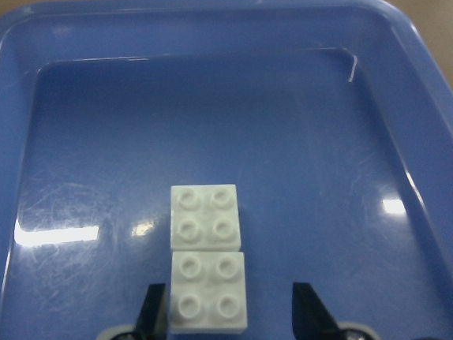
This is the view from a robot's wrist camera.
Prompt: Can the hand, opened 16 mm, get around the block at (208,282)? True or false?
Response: False.

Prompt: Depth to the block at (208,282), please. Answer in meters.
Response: 0.157 m.

